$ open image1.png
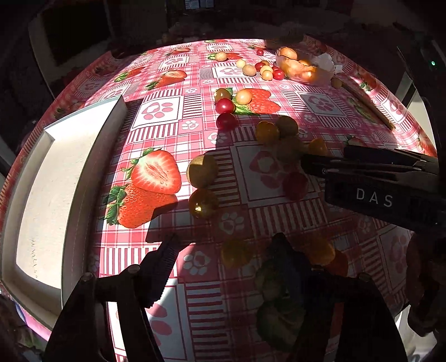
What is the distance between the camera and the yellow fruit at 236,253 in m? approximately 0.105 meters
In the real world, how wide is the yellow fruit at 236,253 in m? approximately 0.021 meters
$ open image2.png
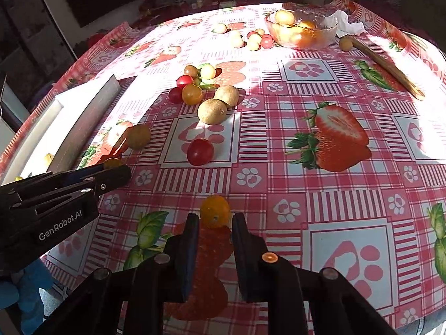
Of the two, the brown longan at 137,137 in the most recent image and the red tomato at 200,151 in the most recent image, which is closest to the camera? the red tomato
